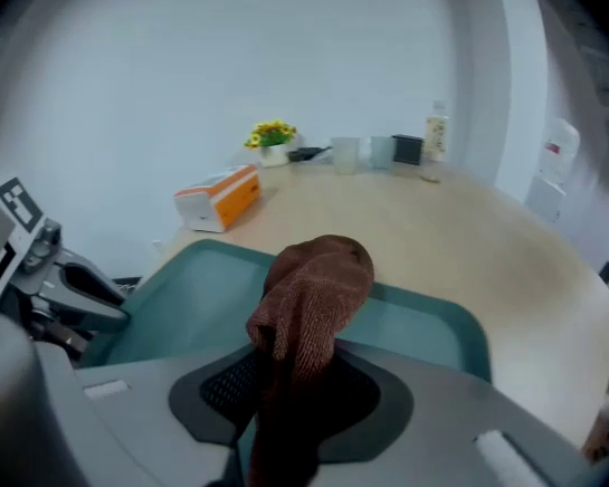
Operator: Between pixel (x=308, y=370) and pixel (x=430, y=212), how far is it? [cm]
Robot: 32.9
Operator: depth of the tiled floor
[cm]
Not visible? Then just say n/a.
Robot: n/a
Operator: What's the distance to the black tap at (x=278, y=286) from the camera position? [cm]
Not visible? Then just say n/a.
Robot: n/a
Operator: What's the depth to pixel (x=393, y=355)? [cm]
Robot: 6.8
Operator: tray floor visible?
Robot: Yep.
Operator: Locate the cloth and estimate the distance from the camera (cm). Not visible? Then just say n/a.
Robot: (x=312, y=290), 9.0 cm
